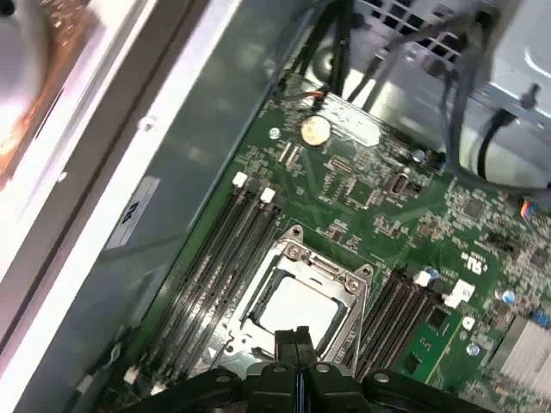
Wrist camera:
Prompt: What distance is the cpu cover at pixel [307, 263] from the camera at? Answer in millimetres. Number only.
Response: 231

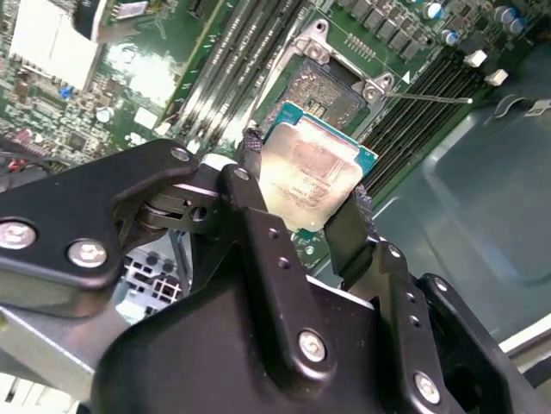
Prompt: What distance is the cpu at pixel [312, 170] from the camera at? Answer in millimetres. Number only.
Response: 141

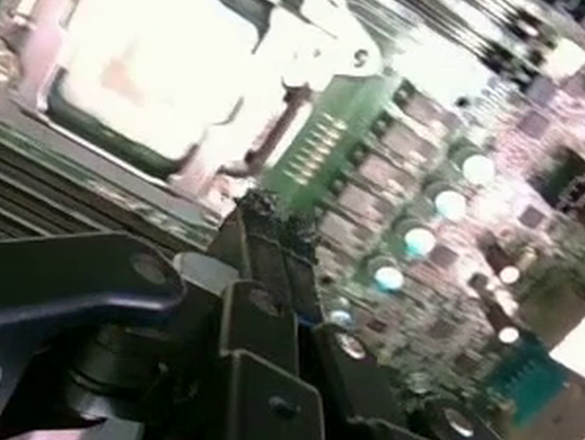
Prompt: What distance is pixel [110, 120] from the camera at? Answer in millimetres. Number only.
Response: 209

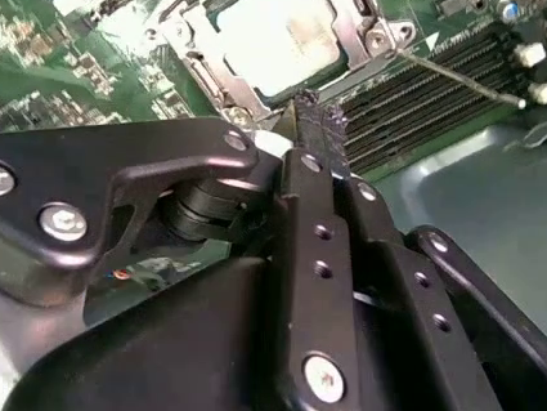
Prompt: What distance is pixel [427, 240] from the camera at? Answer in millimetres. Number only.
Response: 117

